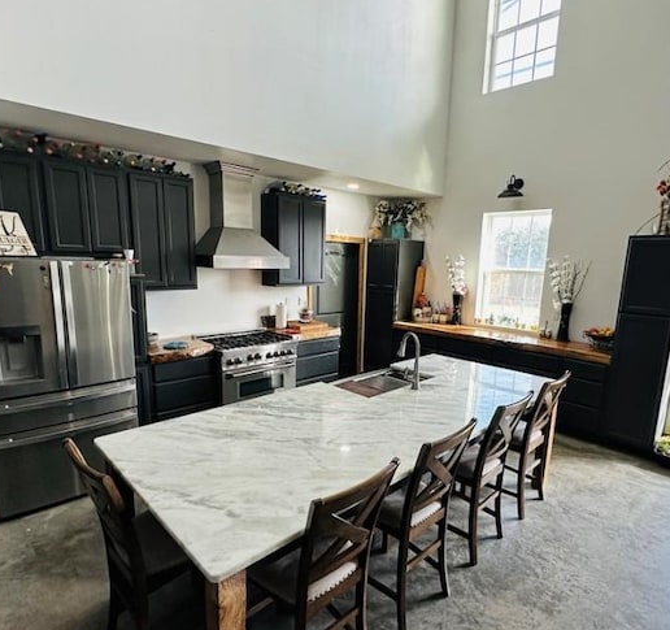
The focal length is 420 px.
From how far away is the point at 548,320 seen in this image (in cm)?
501

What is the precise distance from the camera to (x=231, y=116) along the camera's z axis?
3.57 metres

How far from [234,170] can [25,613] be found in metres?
3.70

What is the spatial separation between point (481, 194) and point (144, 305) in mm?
4304

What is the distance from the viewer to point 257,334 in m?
4.80

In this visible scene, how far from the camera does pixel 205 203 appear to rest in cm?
442

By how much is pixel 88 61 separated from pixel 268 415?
255cm

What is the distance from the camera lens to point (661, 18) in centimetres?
415

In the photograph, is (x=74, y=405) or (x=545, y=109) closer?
(x=74, y=405)

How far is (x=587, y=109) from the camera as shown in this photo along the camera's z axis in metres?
4.65

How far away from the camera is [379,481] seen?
146cm

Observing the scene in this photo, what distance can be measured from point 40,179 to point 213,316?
1.97 meters

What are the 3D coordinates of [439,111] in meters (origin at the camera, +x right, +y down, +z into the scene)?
(1.38, -2.66, 5.69)

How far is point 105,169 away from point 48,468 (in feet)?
7.54

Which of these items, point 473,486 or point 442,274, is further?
point 442,274

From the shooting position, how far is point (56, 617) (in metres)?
2.02

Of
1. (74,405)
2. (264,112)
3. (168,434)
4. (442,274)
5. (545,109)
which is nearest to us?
(168,434)

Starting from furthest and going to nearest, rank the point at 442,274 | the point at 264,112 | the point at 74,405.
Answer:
the point at 442,274 → the point at 264,112 → the point at 74,405

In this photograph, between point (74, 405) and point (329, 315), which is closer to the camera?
point (74, 405)

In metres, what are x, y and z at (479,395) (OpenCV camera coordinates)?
(0.98, 0.55, 2.82)

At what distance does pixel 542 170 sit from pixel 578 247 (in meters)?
1.02

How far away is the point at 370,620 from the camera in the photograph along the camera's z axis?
6.64 ft

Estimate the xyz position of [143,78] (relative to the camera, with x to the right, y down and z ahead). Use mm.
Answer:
(-1340, -1645, 3070)
